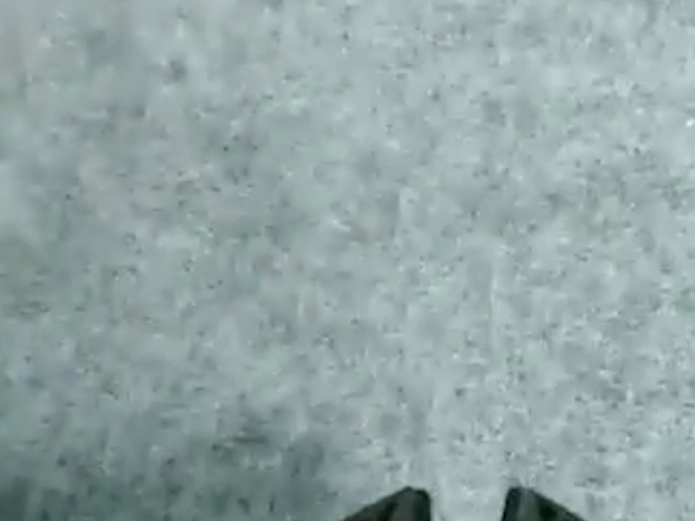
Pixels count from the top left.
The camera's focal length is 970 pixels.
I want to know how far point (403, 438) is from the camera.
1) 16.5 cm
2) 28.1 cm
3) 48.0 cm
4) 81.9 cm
1

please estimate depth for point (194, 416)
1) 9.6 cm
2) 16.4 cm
2

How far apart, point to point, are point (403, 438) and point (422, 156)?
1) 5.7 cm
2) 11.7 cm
1

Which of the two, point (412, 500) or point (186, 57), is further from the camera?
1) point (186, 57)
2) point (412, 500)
1

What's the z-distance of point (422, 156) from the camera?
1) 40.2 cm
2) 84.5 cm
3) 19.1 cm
3

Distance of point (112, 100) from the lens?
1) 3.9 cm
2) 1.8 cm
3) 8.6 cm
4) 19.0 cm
4

